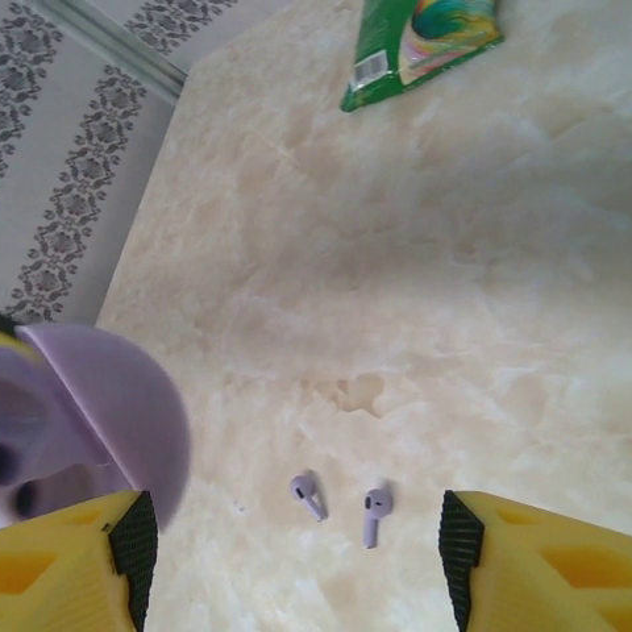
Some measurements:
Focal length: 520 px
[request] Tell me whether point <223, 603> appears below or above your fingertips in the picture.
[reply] Below.
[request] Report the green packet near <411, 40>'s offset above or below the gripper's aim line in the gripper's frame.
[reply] Up by 0.094 m.
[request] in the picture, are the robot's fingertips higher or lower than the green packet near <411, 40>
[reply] Lower.
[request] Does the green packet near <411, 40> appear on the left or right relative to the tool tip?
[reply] Right.
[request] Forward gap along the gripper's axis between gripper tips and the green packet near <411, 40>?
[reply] 0.346 m.
